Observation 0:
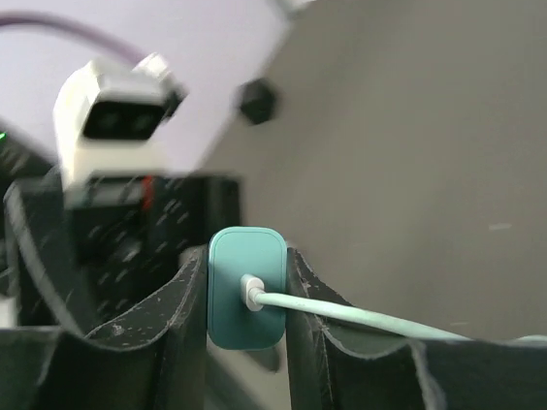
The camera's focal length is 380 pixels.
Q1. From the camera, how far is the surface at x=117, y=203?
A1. 21.4 centimetres

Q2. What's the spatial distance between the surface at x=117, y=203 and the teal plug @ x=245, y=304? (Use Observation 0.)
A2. 15.0 centimetres

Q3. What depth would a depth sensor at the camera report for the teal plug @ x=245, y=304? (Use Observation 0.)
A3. 9.2 centimetres

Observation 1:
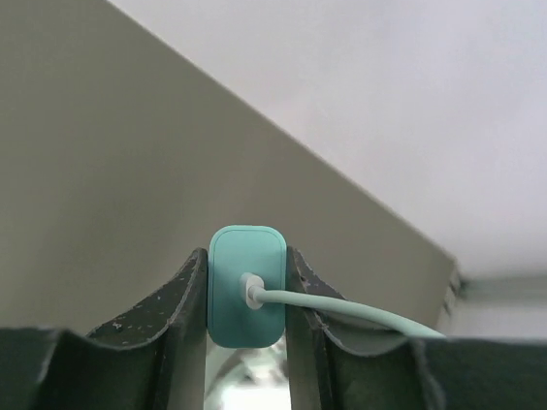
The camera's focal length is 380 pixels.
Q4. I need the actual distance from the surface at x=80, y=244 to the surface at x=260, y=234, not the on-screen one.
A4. 25.1 centimetres

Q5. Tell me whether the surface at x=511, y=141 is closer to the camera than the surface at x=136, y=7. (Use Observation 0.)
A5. Yes

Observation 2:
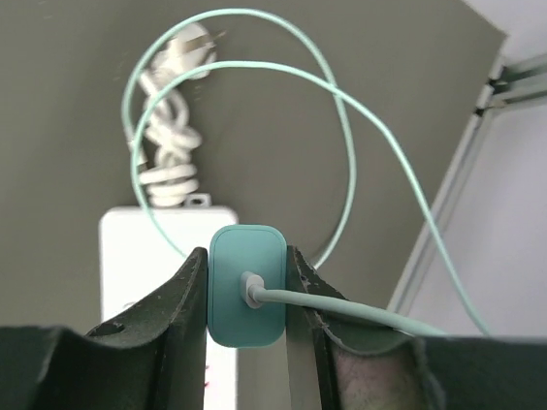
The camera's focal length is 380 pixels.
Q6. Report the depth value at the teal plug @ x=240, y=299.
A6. 12.9 centimetres

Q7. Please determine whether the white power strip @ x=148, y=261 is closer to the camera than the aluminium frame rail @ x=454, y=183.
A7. Yes

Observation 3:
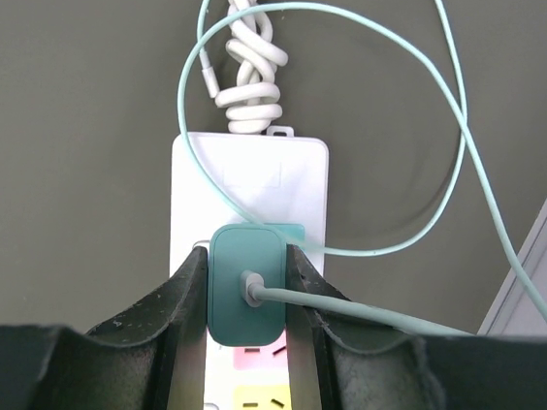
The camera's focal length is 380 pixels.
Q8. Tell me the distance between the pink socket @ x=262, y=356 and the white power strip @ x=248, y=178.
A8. 9.1 centimetres

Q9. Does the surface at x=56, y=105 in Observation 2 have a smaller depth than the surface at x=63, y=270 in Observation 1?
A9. Yes

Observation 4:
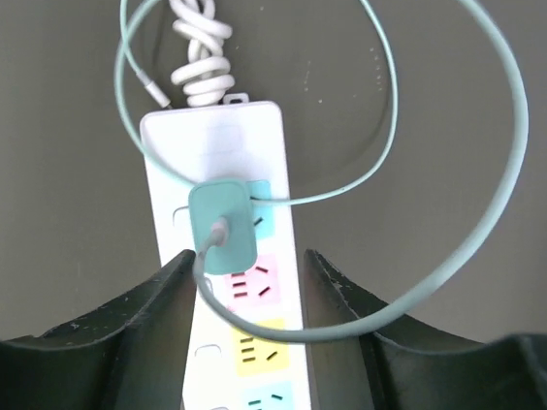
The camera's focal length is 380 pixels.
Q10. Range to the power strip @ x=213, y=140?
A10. 21.1 centimetres

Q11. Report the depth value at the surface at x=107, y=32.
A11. 21.8 centimetres

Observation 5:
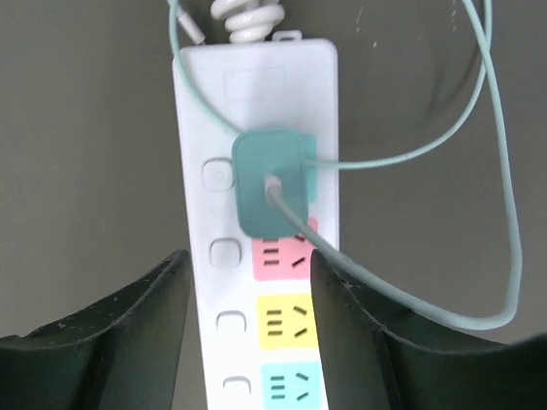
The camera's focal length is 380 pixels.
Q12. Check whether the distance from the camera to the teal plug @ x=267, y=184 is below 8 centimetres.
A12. No

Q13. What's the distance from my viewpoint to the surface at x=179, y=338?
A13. 12.8 centimetres

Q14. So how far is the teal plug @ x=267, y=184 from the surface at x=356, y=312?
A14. 10.5 centimetres

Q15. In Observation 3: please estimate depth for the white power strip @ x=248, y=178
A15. 18.7 centimetres

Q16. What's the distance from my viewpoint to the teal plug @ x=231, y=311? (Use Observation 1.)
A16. 8.7 centimetres

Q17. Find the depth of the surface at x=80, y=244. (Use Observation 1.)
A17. 32.0 centimetres

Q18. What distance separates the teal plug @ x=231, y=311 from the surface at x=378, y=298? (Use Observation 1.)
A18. 37.6 centimetres

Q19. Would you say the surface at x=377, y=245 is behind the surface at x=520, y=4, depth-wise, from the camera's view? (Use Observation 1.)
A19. Yes

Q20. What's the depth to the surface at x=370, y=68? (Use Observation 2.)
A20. 28.2 centimetres

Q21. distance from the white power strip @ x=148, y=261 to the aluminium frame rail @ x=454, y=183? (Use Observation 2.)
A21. 26.2 centimetres

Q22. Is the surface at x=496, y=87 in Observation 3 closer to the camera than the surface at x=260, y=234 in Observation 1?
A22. No

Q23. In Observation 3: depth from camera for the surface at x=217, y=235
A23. 13.3 centimetres

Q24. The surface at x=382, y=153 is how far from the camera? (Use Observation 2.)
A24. 29.0 centimetres

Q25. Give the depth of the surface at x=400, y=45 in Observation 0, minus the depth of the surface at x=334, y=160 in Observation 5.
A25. 42.5 centimetres

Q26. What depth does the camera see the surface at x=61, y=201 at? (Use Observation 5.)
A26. 22.0 centimetres

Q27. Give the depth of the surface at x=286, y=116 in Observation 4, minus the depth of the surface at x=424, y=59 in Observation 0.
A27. -32.2 centimetres

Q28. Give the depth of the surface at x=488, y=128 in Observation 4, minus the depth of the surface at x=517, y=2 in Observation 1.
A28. 3.7 centimetres

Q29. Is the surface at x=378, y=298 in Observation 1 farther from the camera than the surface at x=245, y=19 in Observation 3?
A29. Yes

